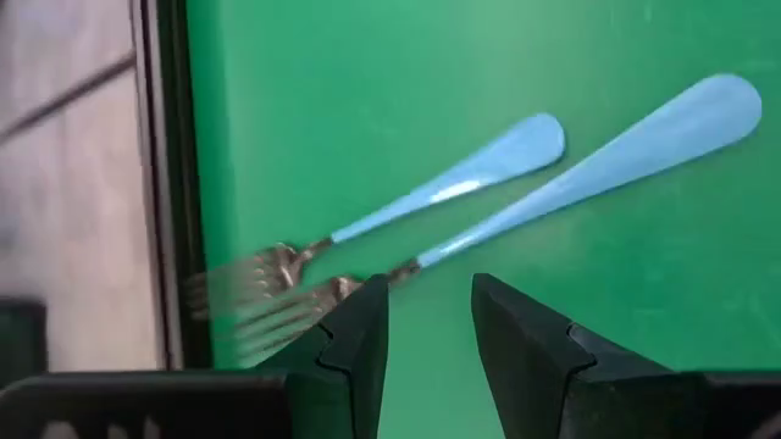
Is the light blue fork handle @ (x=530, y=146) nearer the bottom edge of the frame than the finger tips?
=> No.
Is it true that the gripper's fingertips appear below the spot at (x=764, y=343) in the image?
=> No.
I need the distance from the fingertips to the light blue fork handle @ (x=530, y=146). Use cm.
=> The Euclidean distance from the gripper fingertips to the light blue fork handle @ (x=530, y=146) is 5.9 centimeters.
